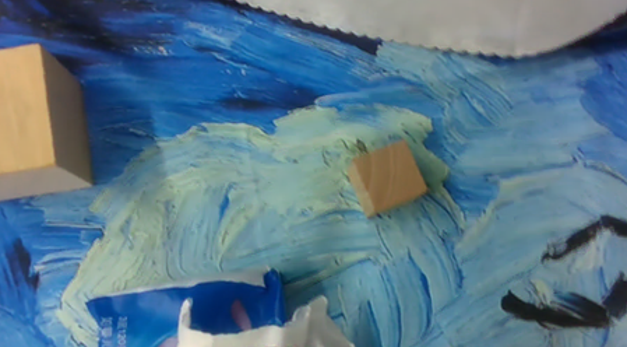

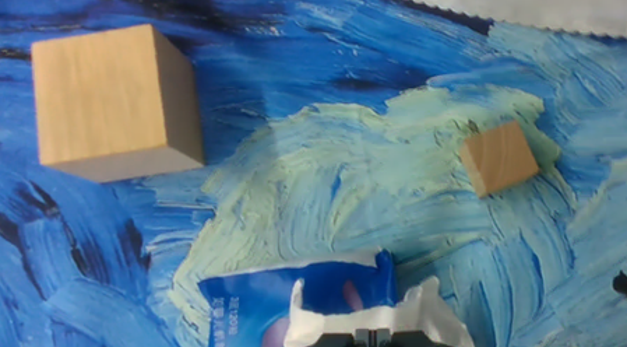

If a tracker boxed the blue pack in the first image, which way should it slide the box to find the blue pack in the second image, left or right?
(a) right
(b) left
a
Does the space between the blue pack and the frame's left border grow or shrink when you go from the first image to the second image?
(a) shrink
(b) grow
b
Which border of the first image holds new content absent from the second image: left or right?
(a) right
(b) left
a
